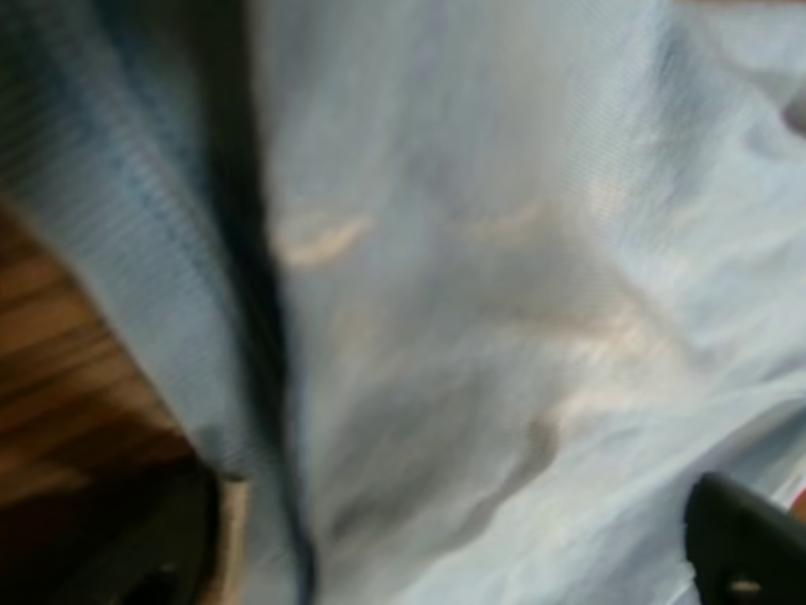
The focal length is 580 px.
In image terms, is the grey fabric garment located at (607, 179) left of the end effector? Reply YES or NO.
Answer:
NO
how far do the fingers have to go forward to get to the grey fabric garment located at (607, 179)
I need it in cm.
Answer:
1.7 cm
